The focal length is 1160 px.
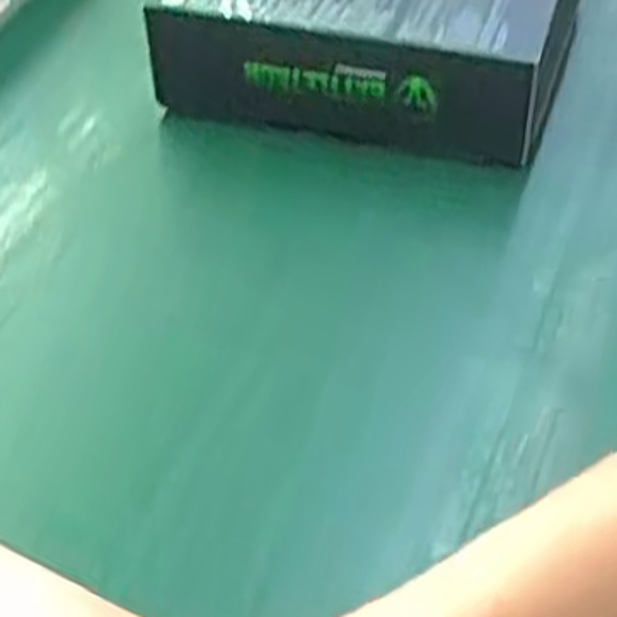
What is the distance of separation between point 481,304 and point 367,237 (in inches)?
2.67

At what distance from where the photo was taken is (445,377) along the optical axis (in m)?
0.651

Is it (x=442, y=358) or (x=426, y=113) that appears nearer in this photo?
(x=426, y=113)

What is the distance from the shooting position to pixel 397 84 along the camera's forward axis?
527 millimetres

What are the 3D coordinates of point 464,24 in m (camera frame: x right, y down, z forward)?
(0.072, -0.129, 0.547)

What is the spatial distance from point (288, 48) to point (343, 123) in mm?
41

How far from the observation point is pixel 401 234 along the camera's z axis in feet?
1.922

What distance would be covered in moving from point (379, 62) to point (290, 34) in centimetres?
4.2

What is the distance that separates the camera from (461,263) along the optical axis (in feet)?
1.905

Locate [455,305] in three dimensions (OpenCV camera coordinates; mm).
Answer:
(77, -1, 605)

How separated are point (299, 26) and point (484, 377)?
0.733ft

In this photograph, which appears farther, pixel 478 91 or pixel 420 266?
pixel 420 266

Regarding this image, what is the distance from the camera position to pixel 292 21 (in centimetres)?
52.7

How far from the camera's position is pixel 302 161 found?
0.578 m

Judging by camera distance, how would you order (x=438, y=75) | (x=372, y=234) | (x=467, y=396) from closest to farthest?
(x=438, y=75), (x=372, y=234), (x=467, y=396)

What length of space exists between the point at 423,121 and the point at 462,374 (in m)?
0.165

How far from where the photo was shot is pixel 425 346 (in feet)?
2.080

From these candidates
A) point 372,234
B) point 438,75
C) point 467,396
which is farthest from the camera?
point 467,396

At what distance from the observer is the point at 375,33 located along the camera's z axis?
20.50 inches

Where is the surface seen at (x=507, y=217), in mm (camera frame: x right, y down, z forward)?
(95, -43, 561)

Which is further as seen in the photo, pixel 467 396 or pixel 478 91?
pixel 467 396

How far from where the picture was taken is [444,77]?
0.517 metres

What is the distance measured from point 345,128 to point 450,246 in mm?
79
